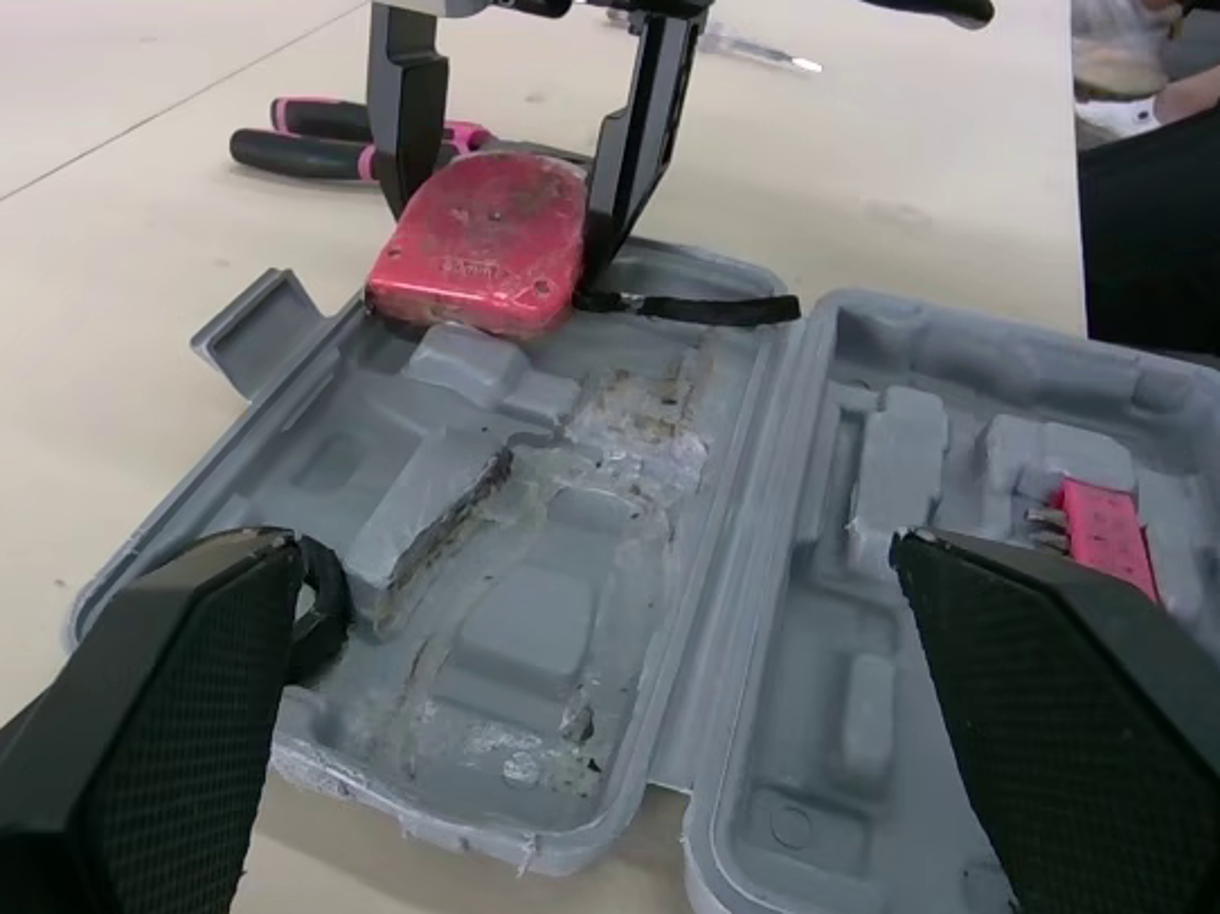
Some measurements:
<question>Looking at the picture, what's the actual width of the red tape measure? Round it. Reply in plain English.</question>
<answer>The width of the red tape measure is 6 cm.</answer>
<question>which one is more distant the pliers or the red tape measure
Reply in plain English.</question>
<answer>Between the red tape measure and the pliers, the one that lies farther from the camera is the pliers.</answer>
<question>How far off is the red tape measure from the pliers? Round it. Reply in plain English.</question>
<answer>distance from the pliers to the red tape measure is roughly 14 cm</answer>
